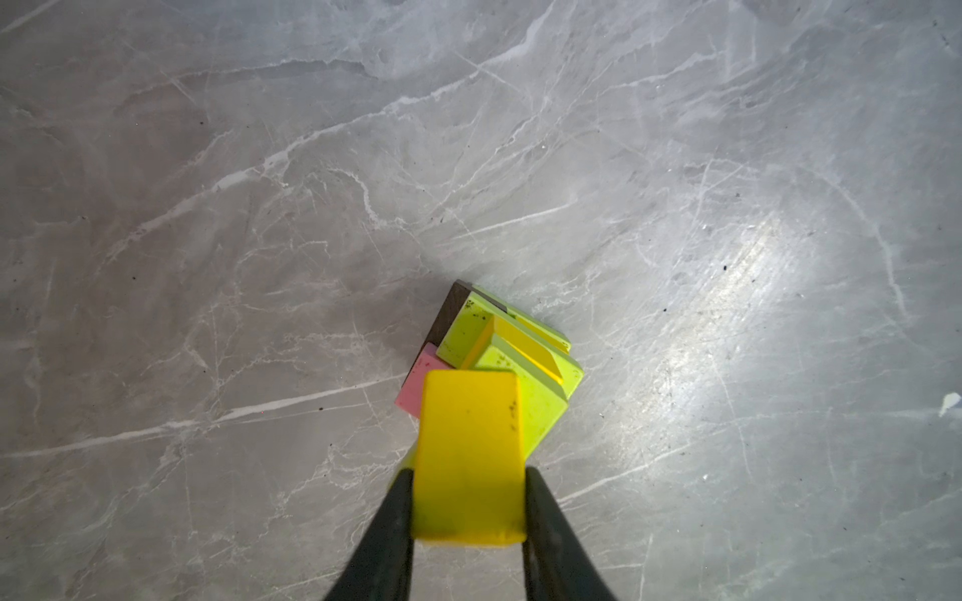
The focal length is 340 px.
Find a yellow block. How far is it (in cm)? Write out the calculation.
Position in the image: (469, 460)
Endpoints: (415, 455), (523, 459)
Apparent size = sqrt((523 - 415)^2 + (459 - 455)^2) = 108 px
Real size: about 2.8 cm
Depth = focal length * real size / apparent size = 340 * 2.8 / 108 = 8.8 cm
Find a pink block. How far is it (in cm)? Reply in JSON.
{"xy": [412, 389], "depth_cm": 15.5}
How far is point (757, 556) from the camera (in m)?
0.20
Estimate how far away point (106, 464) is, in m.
0.23
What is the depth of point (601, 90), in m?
0.17
